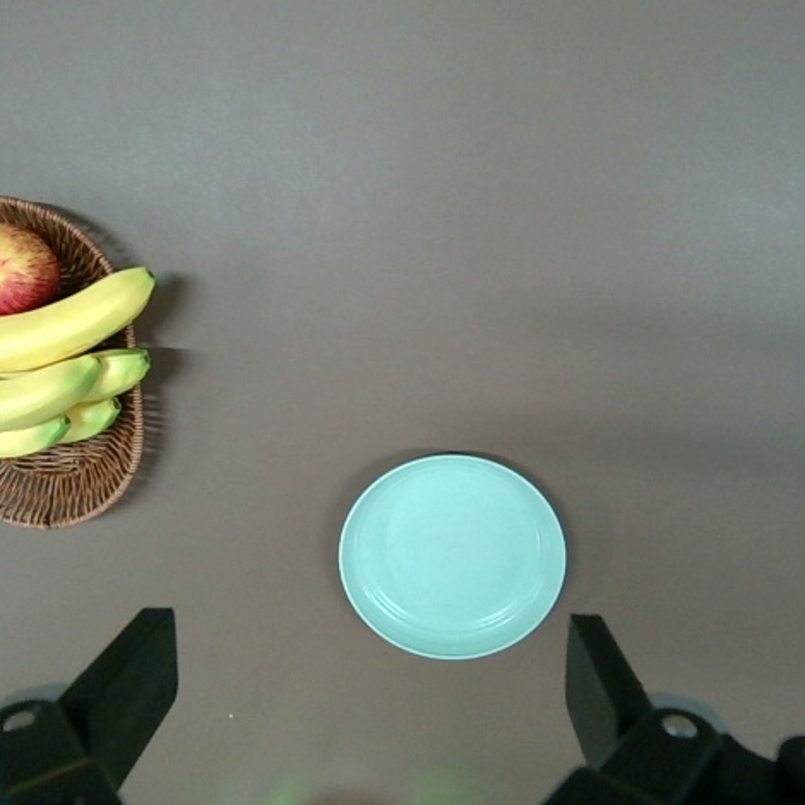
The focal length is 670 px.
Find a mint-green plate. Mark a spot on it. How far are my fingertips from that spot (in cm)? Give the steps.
Where the fingertips would meet: pixel (373, 652), depth ~ 16.4 cm
Mint-green plate: pixel (453, 543), depth ~ 60.1 cm
Ahead = object depth - fingertip depth = 60.1 - 16.4 = 43.7 cm
Right of the fingertips ~ 4.5 cm
Down from the fingertips ~ 6.6 cm
Straight-line distance = sqrt(ahead**2 + right**2 + down**2) = sqrt(43.7**2 + 4.5**2 + 6.6**2) = 44.4 cm
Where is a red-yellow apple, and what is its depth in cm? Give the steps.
Pixel: (0, 269)
Opposite edges: (1, 223), (1, 314)
Size in pixels = 314 - 223 = 91 px
True size ~ 6.8 cm
Depth = focal length * true size / size in pixels = 670 * 6.8 / 91 = 50.1 cm
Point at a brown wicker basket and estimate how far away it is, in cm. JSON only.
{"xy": [60, 487], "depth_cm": 59.4}
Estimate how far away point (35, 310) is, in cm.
49.3
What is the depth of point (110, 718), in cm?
11.8
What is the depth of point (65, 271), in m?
0.55
